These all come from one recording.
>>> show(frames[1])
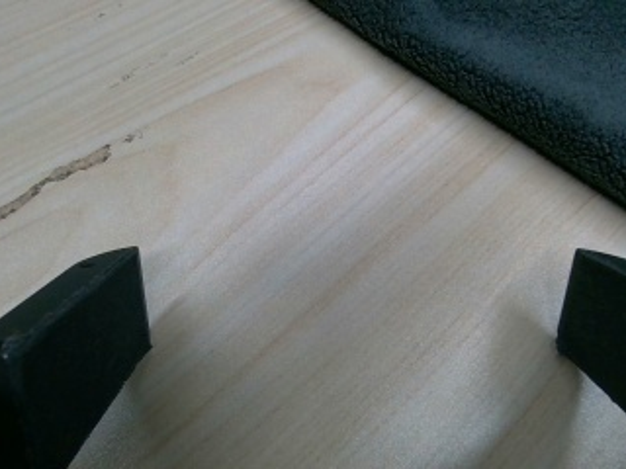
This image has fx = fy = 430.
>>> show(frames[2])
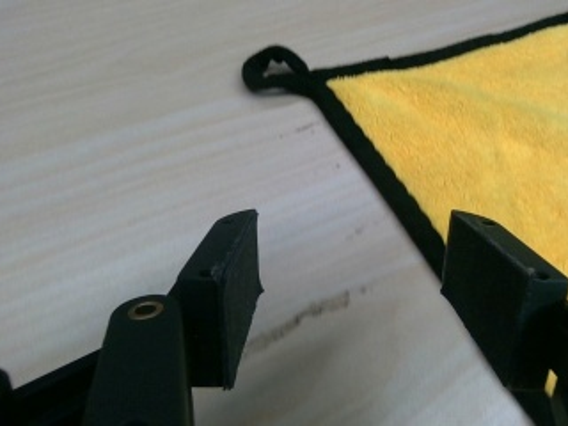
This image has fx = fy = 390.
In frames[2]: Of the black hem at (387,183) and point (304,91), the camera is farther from point (304,91).
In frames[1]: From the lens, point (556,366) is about 0.094 m away.
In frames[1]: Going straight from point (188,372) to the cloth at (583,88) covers 0.131 m.
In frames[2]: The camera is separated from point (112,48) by 0.209 m.
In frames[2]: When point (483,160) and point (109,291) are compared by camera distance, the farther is point (483,160).
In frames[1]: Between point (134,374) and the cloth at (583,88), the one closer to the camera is point (134,374).
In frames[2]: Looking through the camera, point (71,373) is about 0.066 m away.
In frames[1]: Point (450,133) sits 0.124 m from the camera.
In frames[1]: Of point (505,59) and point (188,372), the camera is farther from point (505,59).
